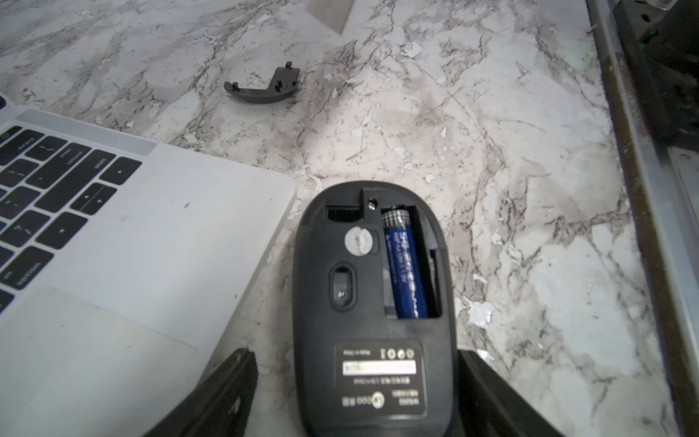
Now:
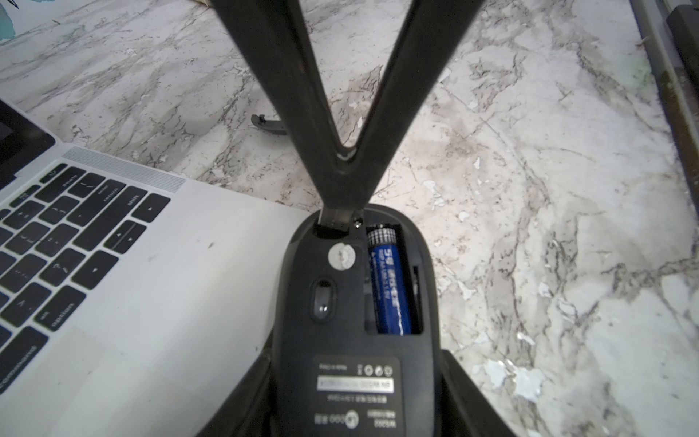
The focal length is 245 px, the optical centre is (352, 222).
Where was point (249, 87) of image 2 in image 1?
[221, 56]
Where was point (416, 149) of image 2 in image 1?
[388, 119]
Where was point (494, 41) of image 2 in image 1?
[463, 22]
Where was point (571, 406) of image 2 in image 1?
[514, 330]
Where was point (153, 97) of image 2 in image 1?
[116, 63]
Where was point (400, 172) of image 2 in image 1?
[372, 140]
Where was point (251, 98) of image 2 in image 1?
[223, 67]
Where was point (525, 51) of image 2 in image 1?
[490, 33]
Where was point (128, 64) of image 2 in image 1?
[84, 26]
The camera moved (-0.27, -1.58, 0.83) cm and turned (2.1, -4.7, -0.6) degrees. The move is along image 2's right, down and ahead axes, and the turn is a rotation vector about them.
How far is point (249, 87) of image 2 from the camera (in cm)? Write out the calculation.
Same point in image 1: (221, 56)
Lens distortion: small, but non-square pixels can throw off triangulation
Depth by eye ~ 22.1 cm
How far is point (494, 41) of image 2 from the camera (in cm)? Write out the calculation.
Same point in image 1: (463, 22)
Lens distortion: small, but non-square pixels can throw off triangulation
Depth by eye ~ 23.9 cm
